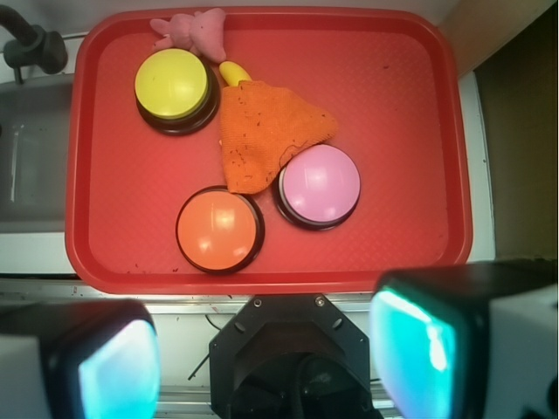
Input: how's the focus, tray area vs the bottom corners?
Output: The tray area is fairly sharp, while the bottom corners are blurry.
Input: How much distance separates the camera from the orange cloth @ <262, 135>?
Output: ~26.9 cm
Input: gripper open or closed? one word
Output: Open
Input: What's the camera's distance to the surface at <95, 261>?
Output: ~30.1 cm
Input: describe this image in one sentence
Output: A top-down wrist camera view of a red tray holding yellow, orange and pink round buttons, an orange cloth, a pink toy-like item and a small yellow object, with a sink on the left and gripper fingers at the bottom.
